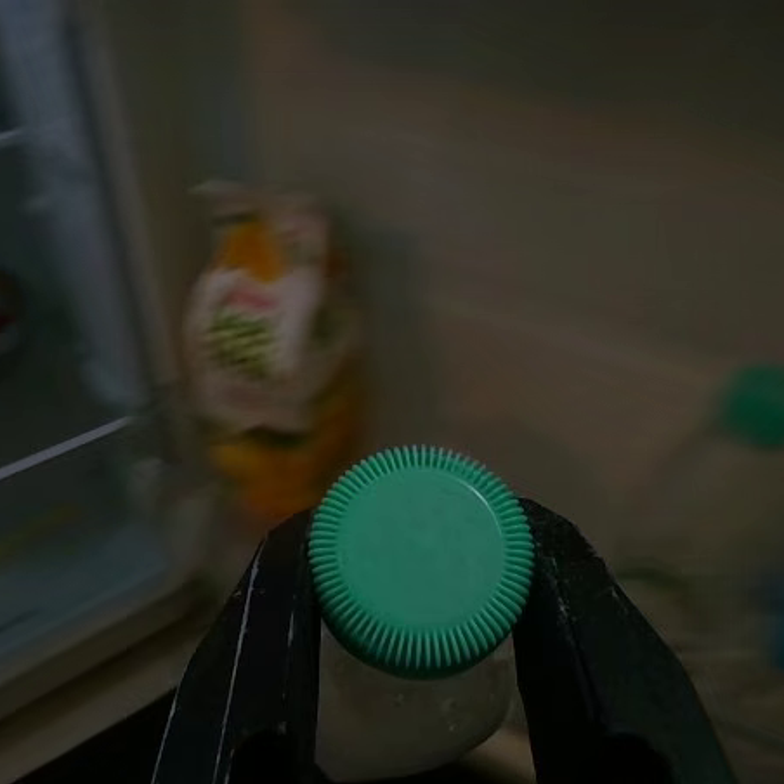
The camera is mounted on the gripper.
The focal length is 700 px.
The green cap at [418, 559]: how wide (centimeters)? 2.8 centimeters
